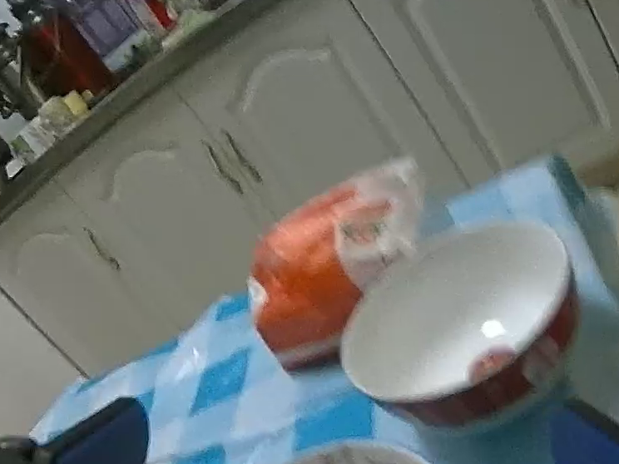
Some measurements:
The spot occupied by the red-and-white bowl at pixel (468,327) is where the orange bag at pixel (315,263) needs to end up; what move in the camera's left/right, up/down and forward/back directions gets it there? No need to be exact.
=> Right 77 mm / down 31 mm / back 49 mm
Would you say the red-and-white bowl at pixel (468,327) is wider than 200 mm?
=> Nope
